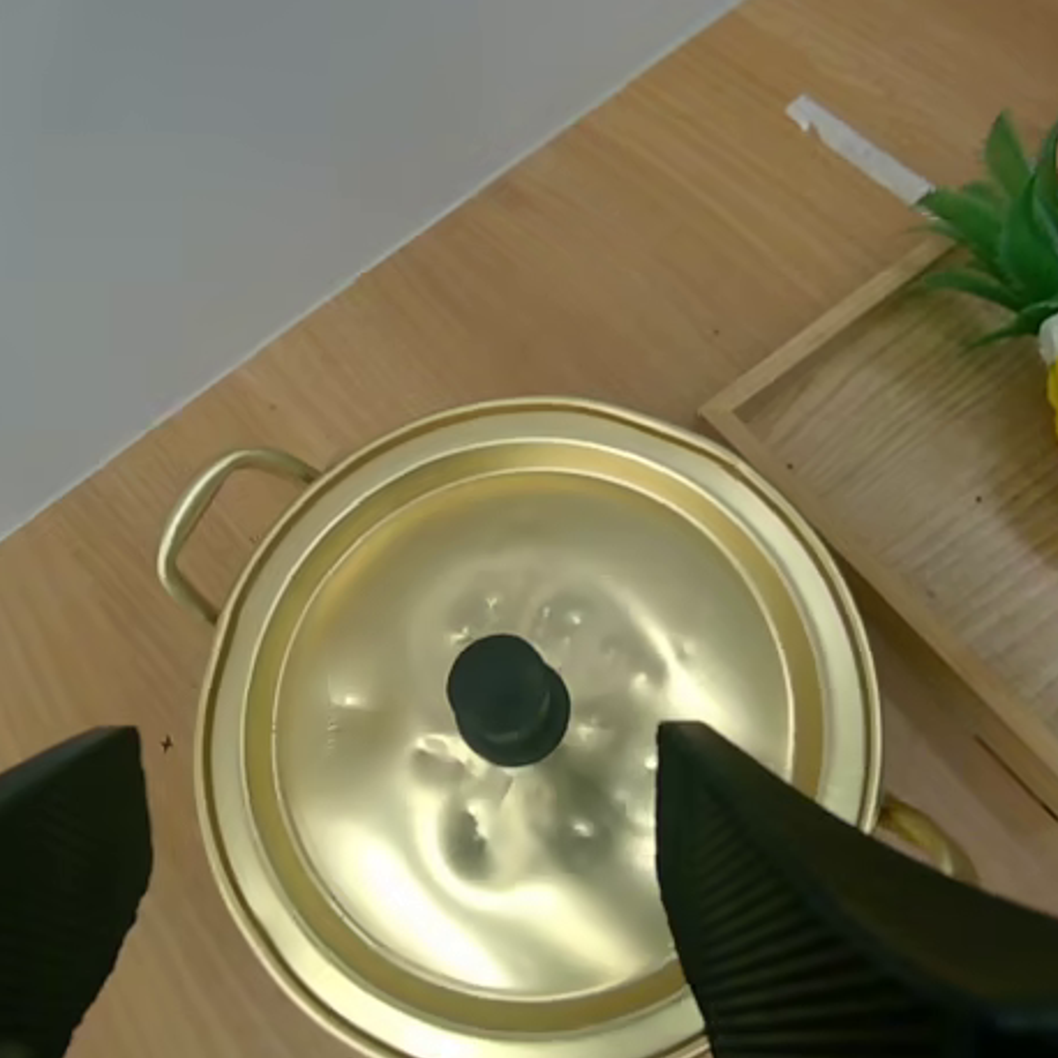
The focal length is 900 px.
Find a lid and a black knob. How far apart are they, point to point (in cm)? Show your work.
Lid: pixel (456, 805), depth: about 21.8 cm
Black knob: pixel (507, 696), depth: about 19.9 cm
Difference in the image plane: about 3.2 cm
Depth difference = 21.8 - 19.9 = 1.9 cm
Distance = sqrt(difference in the image plane^2 + depth difference^2) = sqrt(3.2^2 + 1.9^2) = 3.7 cm
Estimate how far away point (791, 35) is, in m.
0.375
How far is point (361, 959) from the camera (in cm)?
21.5
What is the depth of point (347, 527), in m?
0.251
